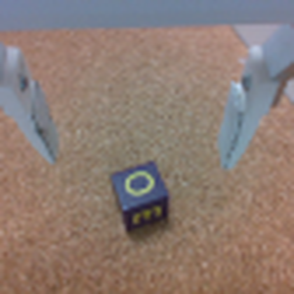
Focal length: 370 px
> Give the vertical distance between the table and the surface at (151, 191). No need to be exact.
Its height is 3 centimeters.
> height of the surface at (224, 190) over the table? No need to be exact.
It's 0 centimeters up.
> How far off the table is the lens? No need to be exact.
It's 27 centimeters up.
